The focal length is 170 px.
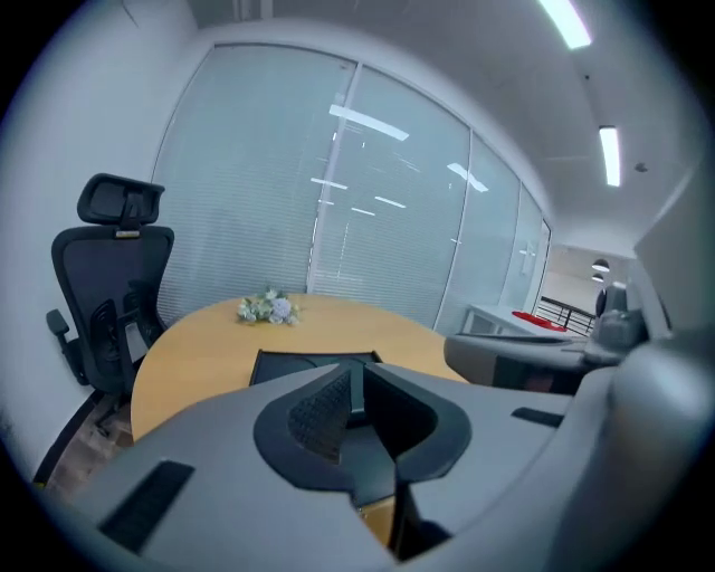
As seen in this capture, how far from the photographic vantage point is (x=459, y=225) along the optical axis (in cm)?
118.5

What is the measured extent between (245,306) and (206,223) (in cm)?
61.1

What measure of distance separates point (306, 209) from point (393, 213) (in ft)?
1.71

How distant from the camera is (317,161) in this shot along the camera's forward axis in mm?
789

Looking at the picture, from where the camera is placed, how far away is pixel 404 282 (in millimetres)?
1140

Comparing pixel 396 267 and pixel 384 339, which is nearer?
pixel 384 339

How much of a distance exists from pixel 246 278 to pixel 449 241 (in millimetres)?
1398

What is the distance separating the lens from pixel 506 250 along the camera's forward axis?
150.6 centimetres

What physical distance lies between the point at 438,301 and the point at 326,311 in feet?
3.25

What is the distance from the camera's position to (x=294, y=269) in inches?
35.44

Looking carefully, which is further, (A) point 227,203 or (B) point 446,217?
(B) point 446,217

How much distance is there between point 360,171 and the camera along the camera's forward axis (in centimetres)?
86.6

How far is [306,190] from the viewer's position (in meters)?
0.82

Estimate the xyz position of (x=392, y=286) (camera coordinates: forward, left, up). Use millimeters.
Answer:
(1116, -250, -17)

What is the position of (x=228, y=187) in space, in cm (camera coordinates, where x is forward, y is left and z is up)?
(67.7, 65.1, 49.9)

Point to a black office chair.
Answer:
(112, 291)

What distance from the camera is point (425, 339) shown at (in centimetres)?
61.2

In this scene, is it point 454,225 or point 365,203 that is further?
point 454,225
